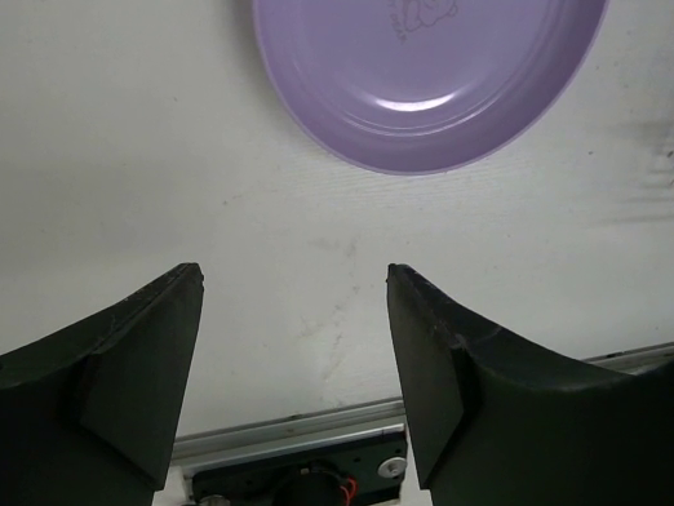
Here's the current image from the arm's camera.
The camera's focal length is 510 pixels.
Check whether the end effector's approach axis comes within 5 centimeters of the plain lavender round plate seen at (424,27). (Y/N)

N

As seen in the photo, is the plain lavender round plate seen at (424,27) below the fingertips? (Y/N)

N

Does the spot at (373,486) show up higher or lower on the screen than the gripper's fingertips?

lower

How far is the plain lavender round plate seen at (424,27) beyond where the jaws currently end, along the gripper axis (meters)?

0.182

